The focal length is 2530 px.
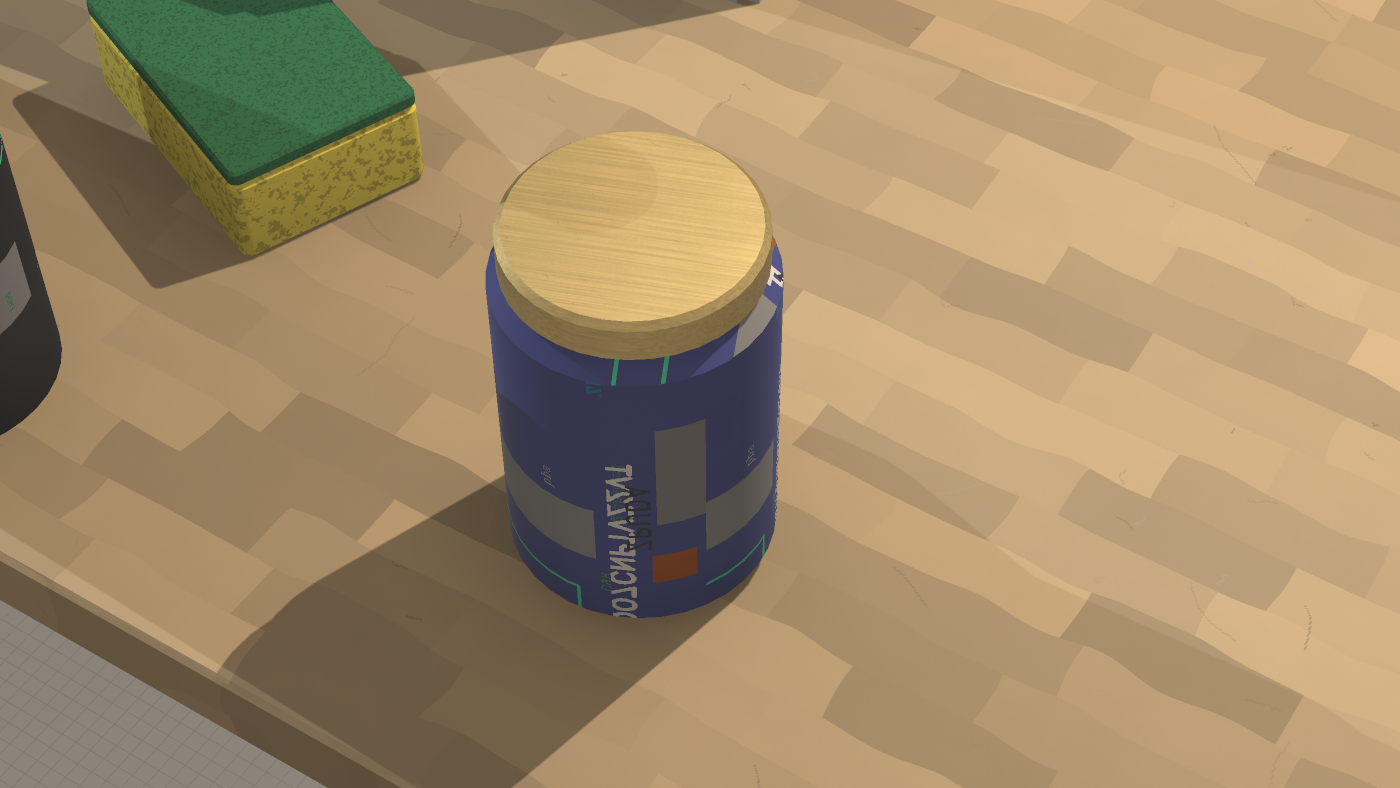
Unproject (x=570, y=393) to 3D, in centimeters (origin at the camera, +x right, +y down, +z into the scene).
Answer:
(-3.5, 0.0, 68.1)

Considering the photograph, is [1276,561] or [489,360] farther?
[489,360]

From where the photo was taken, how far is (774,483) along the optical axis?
75.5 cm

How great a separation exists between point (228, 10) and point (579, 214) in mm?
249

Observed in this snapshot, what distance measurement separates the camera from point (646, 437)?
69.0cm

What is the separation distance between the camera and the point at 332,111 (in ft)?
2.780

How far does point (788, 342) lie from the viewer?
2.733 ft

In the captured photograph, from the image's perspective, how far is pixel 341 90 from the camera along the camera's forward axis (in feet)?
2.802

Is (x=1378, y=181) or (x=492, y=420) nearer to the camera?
(x=492, y=420)

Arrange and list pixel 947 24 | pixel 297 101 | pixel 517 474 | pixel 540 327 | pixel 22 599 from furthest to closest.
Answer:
1. pixel 947 24
2. pixel 297 101
3. pixel 22 599
4. pixel 517 474
5. pixel 540 327

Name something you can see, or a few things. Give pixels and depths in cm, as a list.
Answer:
- sponge (262, 107): 84.9 cm

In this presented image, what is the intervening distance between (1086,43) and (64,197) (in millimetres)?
371

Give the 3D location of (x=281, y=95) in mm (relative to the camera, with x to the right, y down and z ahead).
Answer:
(-141, -101, 853)

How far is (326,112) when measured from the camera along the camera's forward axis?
84.7cm

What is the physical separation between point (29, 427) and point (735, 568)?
0.237 m

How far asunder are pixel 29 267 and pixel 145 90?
10.4 cm

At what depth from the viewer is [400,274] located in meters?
0.854

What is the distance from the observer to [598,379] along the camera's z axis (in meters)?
0.674
